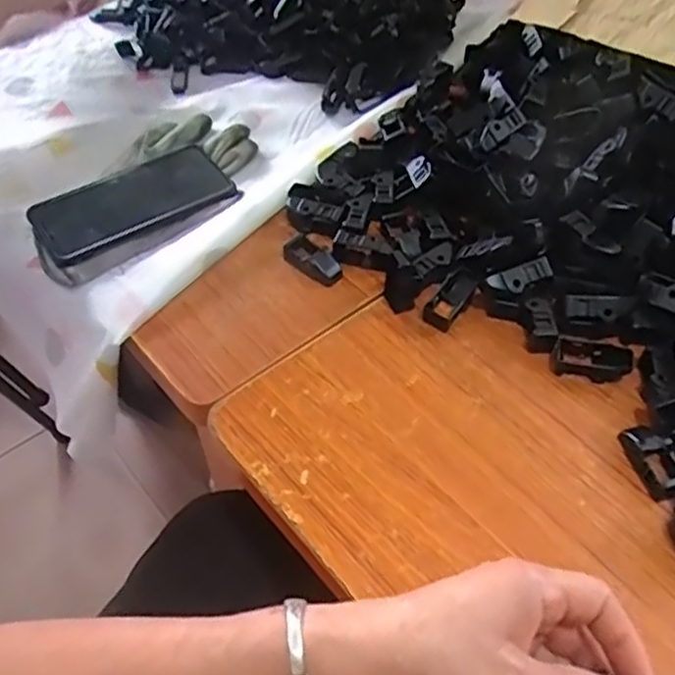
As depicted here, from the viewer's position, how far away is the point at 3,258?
630mm

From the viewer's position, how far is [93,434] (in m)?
0.547

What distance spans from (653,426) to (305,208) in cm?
30.8

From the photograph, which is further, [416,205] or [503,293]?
[416,205]

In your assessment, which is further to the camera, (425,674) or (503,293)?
(503,293)

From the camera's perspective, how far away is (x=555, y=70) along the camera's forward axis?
0.589m

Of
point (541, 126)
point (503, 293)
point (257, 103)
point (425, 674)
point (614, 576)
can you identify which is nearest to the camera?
point (425, 674)

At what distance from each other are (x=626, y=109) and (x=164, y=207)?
37.7 cm

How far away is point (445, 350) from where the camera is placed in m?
0.499

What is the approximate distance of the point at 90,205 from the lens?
1.857 ft

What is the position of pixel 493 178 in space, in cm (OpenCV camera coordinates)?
(12.2, -12.4, 53.5)

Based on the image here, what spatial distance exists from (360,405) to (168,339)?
151 millimetres

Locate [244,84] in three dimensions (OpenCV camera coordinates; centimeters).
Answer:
(-9.6, -26.1, 70.8)

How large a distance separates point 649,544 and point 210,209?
41.1cm

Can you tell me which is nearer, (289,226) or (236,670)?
(236,670)

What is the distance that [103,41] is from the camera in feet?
2.558

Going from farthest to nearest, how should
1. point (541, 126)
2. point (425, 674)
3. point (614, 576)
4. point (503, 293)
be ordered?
point (541, 126)
point (503, 293)
point (614, 576)
point (425, 674)

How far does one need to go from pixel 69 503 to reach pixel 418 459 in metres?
0.838

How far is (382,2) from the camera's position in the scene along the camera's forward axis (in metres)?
0.712

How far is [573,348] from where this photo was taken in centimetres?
48.7

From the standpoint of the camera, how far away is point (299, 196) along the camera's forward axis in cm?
58.1

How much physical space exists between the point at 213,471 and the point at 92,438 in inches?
9.78

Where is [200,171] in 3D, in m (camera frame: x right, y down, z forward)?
(-0.119, -0.145, 0.597)
